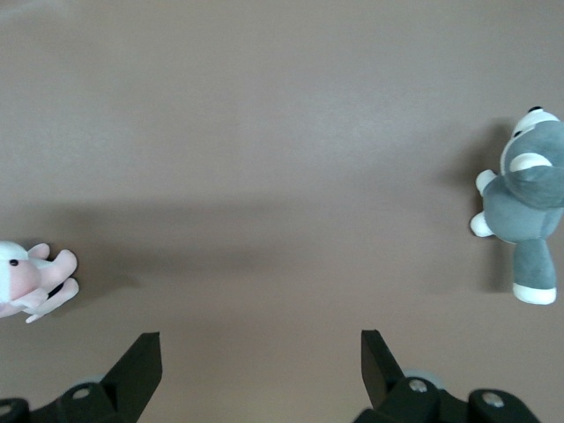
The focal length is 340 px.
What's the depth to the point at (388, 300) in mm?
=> About 609 mm.
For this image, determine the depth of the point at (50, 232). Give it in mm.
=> The depth is 626 mm.
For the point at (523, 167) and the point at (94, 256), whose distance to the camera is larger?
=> The point at (94, 256) sits farther back.
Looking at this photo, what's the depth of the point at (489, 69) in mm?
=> Estimated at 541 mm.
